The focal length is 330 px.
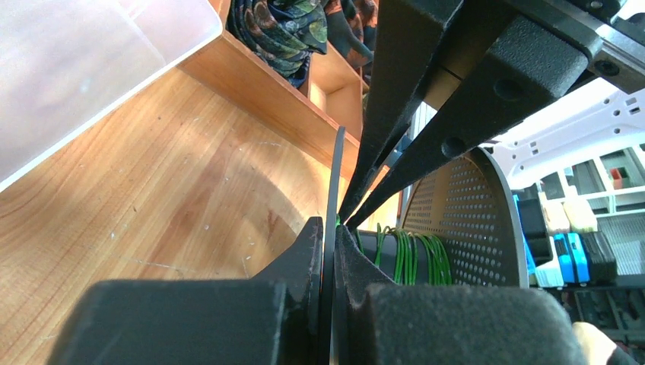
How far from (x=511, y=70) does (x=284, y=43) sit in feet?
0.626

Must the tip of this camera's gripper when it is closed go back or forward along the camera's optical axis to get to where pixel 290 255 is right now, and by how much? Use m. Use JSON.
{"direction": "back", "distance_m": 0.050}

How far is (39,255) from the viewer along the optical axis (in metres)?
0.143

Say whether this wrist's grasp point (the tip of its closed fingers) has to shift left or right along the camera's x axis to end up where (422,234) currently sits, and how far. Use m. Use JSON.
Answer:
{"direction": "right", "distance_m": 0.054}

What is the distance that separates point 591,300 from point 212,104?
17.068 ft

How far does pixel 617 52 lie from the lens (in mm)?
82

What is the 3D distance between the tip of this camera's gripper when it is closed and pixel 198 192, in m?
0.109

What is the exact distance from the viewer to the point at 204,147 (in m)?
0.227

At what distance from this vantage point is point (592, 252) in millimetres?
3651

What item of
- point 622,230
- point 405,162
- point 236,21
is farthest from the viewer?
point 622,230

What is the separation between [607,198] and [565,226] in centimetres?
63.6

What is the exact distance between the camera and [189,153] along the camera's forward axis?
0.709ft

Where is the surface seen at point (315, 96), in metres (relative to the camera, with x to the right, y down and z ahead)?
(-0.014, -0.096, 0.355)

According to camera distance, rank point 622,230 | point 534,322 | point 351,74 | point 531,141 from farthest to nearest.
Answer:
point 622,230 → point 531,141 → point 351,74 → point 534,322

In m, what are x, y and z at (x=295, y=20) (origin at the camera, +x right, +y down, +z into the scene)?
(-0.024, -0.121, 0.239)

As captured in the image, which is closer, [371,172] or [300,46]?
[371,172]

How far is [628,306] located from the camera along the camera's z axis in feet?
12.445

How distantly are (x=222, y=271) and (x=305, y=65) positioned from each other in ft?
0.571

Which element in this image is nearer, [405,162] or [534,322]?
[534,322]

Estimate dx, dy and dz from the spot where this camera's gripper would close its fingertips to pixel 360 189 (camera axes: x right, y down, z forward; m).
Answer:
(0.016, -0.017, 0.003)

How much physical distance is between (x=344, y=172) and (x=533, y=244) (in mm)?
716

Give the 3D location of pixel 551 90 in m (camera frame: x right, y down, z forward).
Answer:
(0.054, -0.023, 0.078)

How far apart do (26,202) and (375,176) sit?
0.509 ft

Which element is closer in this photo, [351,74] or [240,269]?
[240,269]

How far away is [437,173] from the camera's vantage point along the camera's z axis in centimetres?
18.5

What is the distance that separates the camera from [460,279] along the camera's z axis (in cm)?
15.5

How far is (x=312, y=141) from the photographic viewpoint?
12.05 inches
